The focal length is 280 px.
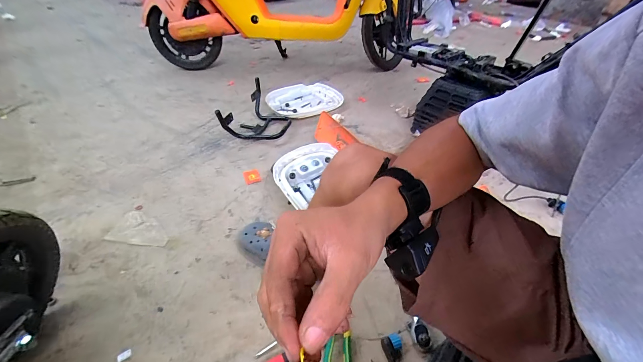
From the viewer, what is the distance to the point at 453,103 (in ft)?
3.46

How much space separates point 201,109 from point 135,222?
692 mm

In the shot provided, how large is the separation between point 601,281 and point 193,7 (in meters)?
1.76

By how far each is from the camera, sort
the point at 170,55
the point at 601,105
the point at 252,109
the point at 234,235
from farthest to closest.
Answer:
the point at 170,55 → the point at 252,109 → the point at 234,235 → the point at 601,105

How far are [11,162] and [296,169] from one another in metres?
1.04

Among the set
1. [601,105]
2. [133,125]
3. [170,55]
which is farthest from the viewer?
[170,55]

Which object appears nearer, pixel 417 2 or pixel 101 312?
pixel 101 312

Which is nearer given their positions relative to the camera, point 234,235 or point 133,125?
point 234,235

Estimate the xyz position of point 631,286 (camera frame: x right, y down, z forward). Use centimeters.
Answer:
(21.9, 7.4, 20.0)

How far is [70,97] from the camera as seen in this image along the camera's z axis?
4.632 ft

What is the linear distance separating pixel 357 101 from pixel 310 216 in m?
1.35

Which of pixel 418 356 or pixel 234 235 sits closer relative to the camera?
pixel 418 356

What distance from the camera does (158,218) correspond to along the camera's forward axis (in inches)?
32.83

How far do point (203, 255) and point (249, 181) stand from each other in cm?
29.9

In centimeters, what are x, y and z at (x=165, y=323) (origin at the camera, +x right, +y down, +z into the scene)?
(-34.6, 31.6, 62.8)

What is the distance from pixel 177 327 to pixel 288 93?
110.1cm

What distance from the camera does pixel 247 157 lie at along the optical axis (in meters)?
1.07

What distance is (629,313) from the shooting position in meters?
0.21

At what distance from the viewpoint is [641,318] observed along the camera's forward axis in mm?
200

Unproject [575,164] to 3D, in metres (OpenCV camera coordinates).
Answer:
(0.217, -0.014, 0.243)

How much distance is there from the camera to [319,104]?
1.37 metres

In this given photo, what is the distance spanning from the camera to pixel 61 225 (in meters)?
0.83

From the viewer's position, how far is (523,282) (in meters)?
0.31
